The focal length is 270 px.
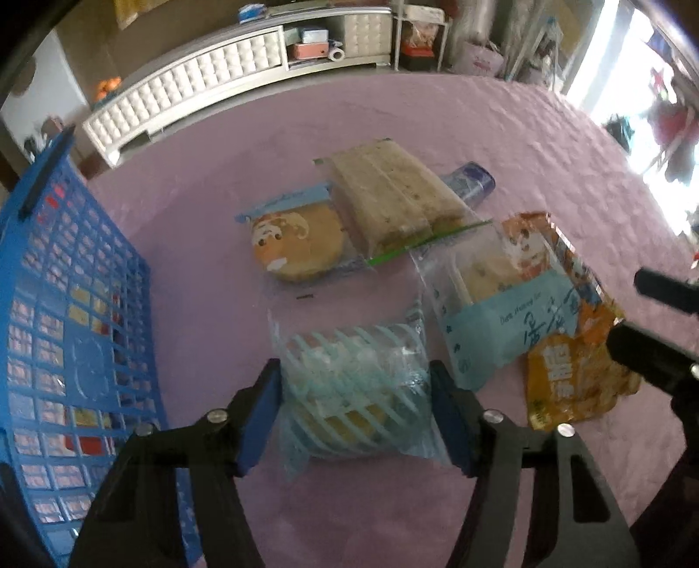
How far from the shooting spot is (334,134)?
20.5cm

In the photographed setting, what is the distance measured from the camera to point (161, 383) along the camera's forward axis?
0.128 m

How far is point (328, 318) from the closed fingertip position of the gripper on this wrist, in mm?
28

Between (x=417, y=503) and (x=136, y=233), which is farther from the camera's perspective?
(x=136, y=233)

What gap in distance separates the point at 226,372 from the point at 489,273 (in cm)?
14.9

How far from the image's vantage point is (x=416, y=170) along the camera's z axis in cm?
15.5

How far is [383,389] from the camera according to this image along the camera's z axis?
9.6 cm

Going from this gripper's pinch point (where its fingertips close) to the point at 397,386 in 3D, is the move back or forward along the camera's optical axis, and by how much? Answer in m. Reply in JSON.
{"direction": "back", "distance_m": 0.034}

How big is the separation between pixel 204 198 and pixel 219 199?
0.016 metres

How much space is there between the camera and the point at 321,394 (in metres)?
0.097

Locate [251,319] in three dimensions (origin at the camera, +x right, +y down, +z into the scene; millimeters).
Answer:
(-57, 15, 144)

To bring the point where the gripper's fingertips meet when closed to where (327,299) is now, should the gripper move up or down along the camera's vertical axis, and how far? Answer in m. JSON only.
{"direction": "up", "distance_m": 0.031}

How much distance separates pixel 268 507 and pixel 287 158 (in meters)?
0.241

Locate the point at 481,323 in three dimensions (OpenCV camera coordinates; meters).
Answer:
(0.058, 0.014, 0.112)

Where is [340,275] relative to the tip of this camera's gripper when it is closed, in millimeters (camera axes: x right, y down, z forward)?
(-7, -45, 22)

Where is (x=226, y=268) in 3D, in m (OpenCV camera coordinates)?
(-0.080, -0.016, 0.157)

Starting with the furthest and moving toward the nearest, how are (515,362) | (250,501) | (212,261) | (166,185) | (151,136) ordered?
(151,136) > (166,185) > (212,261) > (515,362) > (250,501)

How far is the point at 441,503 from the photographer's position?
104 mm

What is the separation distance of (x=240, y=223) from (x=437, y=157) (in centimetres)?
16.3

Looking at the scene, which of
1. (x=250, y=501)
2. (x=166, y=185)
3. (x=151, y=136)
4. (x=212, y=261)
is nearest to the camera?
(x=250, y=501)

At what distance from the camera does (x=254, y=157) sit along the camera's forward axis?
197 mm

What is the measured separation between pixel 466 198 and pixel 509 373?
0.364 feet

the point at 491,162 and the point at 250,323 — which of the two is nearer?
the point at 250,323

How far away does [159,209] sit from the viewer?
0.180 m

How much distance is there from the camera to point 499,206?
0.571ft

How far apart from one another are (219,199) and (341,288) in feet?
0.400

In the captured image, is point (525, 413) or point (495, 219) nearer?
point (525, 413)
